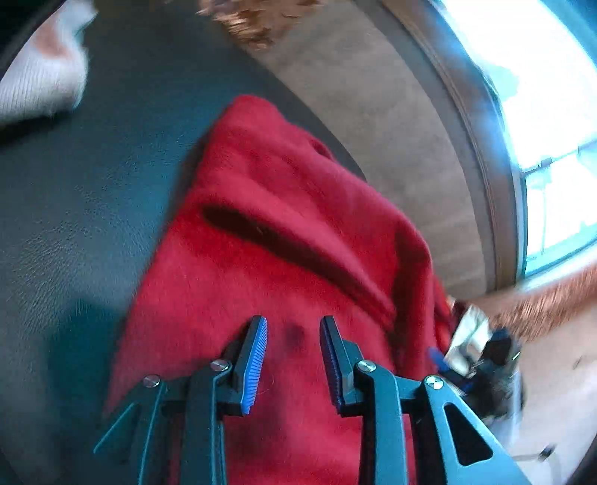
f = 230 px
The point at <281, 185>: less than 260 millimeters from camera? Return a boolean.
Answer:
true
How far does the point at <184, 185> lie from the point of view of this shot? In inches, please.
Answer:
Roughly 5.4 inches.
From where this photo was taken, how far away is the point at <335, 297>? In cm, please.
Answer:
Its depth is about 16.6 centimeters.
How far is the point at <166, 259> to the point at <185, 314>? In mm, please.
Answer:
It's about 30 millimeters.
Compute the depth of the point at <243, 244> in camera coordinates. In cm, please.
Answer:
Looks like 13.8 centimeters.
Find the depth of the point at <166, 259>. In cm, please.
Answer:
Approximately 10.6 centimeters.
